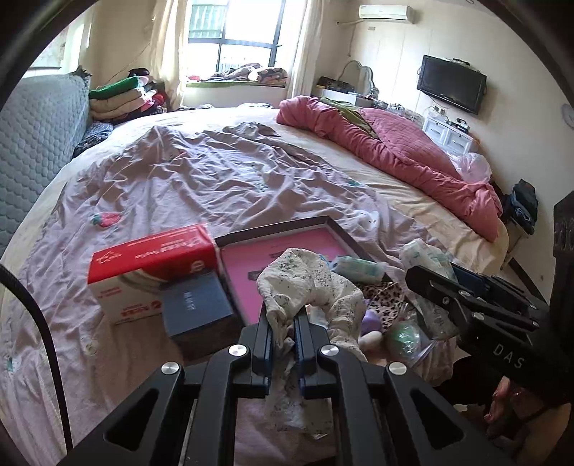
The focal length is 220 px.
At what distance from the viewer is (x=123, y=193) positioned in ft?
1.414

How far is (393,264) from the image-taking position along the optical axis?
1.227 feet

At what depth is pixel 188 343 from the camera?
20.3 centimetres

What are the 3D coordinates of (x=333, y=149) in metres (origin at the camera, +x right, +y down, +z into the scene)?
(0.213, -0.450, 0.887)

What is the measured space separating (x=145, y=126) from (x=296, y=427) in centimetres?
145.9

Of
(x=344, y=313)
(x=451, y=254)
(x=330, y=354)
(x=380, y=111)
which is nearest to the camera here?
(x=330, y=354)

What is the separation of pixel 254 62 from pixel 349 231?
11.507ft

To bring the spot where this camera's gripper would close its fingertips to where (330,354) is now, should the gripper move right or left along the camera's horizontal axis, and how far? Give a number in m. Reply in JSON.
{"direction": "right", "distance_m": 0.018}

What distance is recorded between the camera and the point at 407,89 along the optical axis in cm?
178.6

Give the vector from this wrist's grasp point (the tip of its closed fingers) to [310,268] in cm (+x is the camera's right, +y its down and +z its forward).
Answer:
(1.5, -2.4, 0.0)

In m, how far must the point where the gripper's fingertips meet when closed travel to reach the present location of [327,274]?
0.034

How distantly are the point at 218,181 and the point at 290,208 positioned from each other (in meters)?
0.211

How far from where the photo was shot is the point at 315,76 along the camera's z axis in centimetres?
249.1

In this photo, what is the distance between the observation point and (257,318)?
27.3 centimetres

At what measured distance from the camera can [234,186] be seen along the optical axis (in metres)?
0.513

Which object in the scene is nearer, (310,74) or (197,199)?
(197,199)

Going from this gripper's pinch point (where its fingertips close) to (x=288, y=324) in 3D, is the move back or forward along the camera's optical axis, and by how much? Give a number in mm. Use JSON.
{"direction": "back", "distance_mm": 28}

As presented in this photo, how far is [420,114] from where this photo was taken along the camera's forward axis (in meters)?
1.799

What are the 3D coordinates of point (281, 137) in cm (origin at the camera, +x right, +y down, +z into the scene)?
(-1.5, -51.0, 89.5)

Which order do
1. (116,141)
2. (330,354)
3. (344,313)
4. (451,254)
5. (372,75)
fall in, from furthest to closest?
1. (372,75)
2. (116,141)
3. (451,254)
4. (344,313)
5. (330,354)

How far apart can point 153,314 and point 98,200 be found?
1.305 ft

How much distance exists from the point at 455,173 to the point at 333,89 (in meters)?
2.664

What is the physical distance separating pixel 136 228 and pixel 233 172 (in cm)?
30.0

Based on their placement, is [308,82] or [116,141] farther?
[308,82]

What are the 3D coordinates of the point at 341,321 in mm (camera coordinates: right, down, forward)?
(32, 40, 118)

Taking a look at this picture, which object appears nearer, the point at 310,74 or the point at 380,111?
the point at 380,111

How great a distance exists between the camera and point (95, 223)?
344 mm
